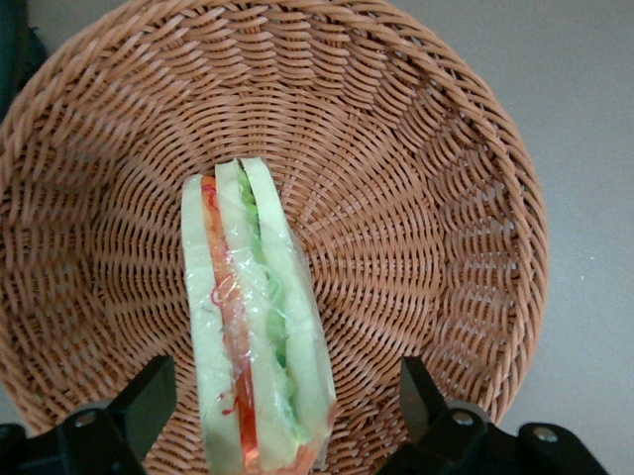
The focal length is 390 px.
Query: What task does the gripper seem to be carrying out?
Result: It seems to be either picking up a wrapped sandwich from a wicker basket or placing it there.
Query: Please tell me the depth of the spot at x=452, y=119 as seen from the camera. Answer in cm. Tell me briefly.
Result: 19.3 cm from the camera.
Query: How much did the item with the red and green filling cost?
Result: The photo can't tell us its price, as no price is visible.
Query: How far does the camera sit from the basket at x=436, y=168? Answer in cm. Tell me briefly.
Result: About 22.2 cm from the camera.
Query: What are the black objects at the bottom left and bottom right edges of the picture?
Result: They are the two fingers of a gripper.
